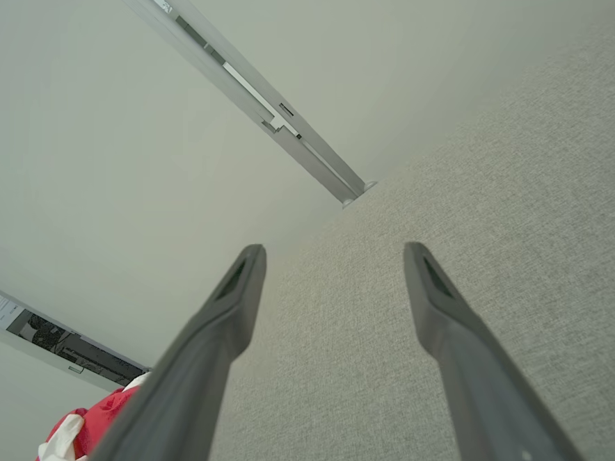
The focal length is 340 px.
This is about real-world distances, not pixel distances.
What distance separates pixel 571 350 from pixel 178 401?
18.7 centimetres

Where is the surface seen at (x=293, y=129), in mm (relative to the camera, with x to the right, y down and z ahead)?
(-29, -216, 734)

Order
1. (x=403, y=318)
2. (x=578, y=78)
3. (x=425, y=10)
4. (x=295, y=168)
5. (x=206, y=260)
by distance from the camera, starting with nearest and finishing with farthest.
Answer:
(x=403, y=318) → (x=578, y=78) → (x=425, y=10) → (x=295, y=168) → (x=206, y=260)

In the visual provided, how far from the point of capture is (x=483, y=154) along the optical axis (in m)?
0.31

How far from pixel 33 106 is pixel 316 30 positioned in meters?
0.63

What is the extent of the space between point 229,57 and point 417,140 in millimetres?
412

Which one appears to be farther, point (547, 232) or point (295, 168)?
point (295, 168)

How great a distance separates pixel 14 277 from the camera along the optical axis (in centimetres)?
104.9

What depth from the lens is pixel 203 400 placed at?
2.66 inches

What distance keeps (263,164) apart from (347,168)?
19.1 cm

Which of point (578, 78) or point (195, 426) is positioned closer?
point (195, 426)

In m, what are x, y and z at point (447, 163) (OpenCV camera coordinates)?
(0.145, -0.069, 0.348)

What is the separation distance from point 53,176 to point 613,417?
1046 mm

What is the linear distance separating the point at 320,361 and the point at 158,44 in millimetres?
667

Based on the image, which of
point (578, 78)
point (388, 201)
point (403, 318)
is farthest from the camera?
point (388, 201)

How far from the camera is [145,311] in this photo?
3.568ft

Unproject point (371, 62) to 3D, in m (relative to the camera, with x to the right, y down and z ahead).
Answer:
(0.121, -0.318, 0.640)

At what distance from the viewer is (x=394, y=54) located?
24.72 inches

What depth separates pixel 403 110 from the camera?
68.3 centimetres

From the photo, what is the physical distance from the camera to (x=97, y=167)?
822 millimetres

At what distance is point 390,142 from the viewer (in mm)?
724

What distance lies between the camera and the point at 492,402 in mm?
62

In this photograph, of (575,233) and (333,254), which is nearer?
(575,233)
